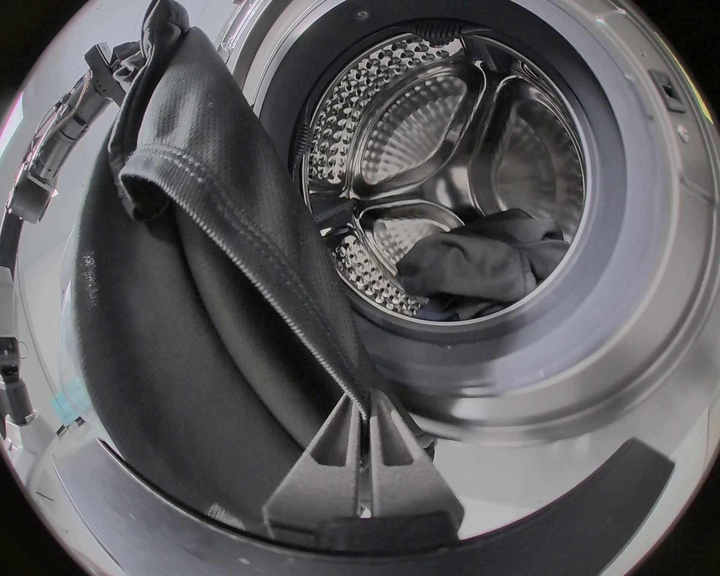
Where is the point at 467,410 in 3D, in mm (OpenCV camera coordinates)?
(87, 100, 130)

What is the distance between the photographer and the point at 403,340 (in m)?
0.20

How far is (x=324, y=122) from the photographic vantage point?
0.29m

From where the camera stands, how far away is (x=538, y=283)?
14.4 cm

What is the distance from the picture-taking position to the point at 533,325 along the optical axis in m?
0.11

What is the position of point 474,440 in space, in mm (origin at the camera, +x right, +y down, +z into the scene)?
(104, 141, 134)

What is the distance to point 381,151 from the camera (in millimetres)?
380

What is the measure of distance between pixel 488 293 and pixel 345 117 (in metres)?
0.41

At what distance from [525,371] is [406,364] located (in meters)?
0.10

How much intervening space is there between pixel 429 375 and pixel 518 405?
0.237ft

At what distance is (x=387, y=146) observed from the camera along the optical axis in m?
0.37

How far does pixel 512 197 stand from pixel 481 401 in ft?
1.00

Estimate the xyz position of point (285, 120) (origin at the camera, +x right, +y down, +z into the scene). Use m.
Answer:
(-0.079, -0.174, 0.158)

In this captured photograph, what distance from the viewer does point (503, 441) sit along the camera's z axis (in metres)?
0.11

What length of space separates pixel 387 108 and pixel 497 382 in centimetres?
50.6

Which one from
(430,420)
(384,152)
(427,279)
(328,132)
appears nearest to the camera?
(430,420)

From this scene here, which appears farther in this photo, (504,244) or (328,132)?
(328,132)

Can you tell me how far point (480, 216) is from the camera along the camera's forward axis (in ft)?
0.93

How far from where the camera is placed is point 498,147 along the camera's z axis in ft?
0.77

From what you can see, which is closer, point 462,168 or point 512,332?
point 512,332

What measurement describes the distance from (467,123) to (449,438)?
0.45m

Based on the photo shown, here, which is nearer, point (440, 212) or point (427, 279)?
point (427, 279)

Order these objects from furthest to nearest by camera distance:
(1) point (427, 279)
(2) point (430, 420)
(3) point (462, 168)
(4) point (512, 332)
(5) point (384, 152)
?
(5) point (384, 152), (3) point (462, 168), (1) point (427, 279), (2) point (430, 420), (4) point (512, 332)
